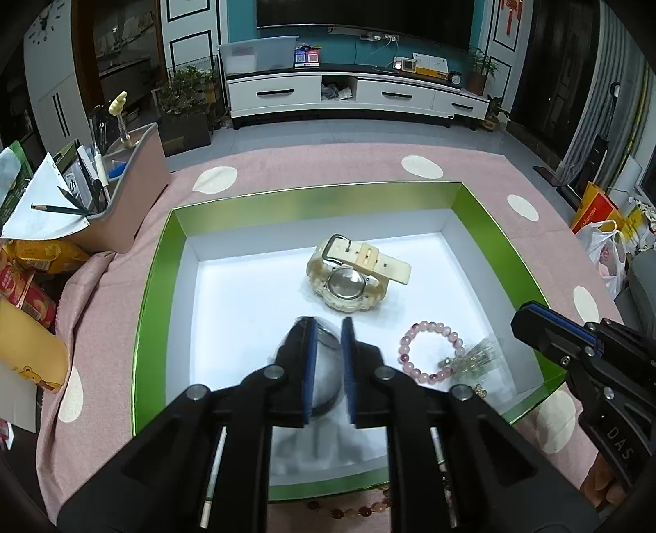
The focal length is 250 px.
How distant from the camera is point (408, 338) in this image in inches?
7.59

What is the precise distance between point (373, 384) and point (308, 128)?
1670mm

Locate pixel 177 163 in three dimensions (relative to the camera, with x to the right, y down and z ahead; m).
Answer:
(-0.904, -0.579, 1.236)

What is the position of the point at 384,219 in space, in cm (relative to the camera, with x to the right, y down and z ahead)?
(5.6, -4.0, 24.1)

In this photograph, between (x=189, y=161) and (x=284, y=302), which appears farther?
(x=189, y=161)

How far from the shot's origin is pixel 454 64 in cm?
145.8

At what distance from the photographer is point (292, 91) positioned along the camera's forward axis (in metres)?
1.34

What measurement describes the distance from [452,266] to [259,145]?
4.543 ft

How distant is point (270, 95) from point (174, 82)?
70.8cm

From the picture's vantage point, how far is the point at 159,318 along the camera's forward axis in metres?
0.14

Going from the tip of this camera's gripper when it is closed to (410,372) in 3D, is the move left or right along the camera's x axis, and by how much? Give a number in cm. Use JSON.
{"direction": "right", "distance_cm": 6.4}

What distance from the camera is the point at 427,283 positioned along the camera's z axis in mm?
230

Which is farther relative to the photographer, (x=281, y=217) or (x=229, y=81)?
(x=229, y=81)

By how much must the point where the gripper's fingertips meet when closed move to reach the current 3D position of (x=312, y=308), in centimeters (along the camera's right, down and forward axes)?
(-1.3, 0.7, 8.0)

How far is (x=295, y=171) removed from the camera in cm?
34.3

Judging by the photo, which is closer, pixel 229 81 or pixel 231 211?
pixel 231 211

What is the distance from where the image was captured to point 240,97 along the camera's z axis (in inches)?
51.13

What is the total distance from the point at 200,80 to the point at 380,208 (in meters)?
1.77

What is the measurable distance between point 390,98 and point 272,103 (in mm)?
813

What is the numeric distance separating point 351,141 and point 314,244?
1338 mm

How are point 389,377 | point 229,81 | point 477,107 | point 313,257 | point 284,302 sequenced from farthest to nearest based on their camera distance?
point 477,107 → point 229,81 → point 284,302 → point 313,257 → point 389,377

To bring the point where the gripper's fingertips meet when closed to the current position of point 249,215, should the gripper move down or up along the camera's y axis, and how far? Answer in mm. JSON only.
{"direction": "up", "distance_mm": 73}

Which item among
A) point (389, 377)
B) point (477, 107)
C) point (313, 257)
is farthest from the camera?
point (477, 107)

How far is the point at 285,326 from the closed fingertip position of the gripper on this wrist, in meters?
0.08

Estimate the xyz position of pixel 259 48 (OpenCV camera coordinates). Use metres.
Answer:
(-0.415, -1.284, 1.088)

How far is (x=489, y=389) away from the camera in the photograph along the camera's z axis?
0.527 feet

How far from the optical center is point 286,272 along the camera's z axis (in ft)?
0.76
